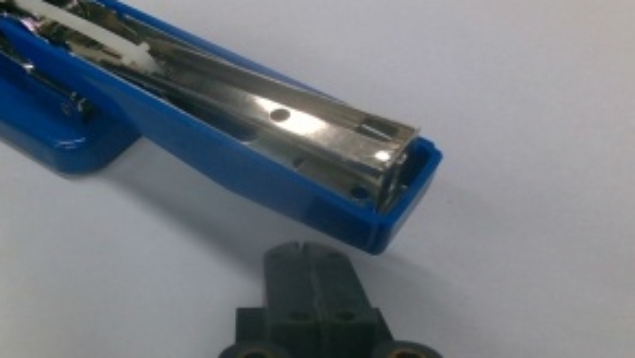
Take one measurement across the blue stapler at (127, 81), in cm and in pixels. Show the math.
Actual size ≈ 4.4 cm
Endpoints: (90, 171), (154, 20)
Size in pixels = √((154 - 90)² + (171 - 20)²) = 164 px
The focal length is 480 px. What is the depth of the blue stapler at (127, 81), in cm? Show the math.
Distance from the camera = focal length · actual size / size in pixels = 480 · 4.4 / 164 = 12.9 cm
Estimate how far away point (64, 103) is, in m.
0.129
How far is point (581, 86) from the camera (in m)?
0.156
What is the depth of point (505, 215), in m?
0.129
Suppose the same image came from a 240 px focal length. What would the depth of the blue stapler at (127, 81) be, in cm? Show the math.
Distance from the camera = focal length · actual size / size in pixels = 240 · 4.4 / 164 = 6.4 cm
